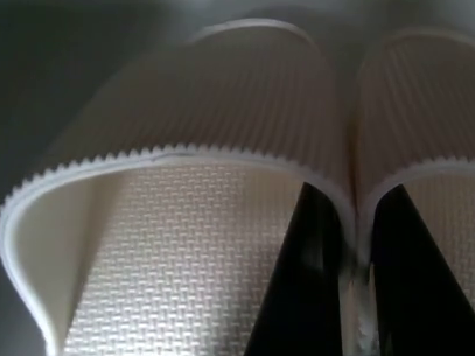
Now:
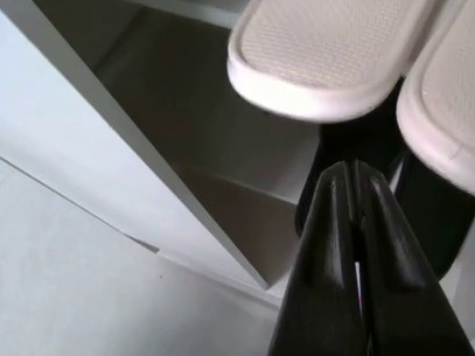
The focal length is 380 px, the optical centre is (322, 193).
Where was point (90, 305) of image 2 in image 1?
out of view
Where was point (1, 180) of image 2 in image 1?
out of view
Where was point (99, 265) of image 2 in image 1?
out of view
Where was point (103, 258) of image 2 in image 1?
out of view
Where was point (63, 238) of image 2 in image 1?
out of view
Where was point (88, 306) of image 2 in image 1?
out of view
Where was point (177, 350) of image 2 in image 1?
out of view
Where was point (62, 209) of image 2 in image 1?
out of view
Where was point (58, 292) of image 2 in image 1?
out of view
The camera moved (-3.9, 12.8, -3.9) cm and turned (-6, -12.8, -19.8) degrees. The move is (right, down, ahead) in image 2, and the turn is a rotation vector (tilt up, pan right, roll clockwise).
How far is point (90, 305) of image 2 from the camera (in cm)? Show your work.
Same point in image 1: out of view, so can't triangulate
Depth ≈ 77.7 cm
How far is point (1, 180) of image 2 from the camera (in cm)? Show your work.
Same point in image 1: out of view, so can't triangulate
Depth ≈ 93.7 cm
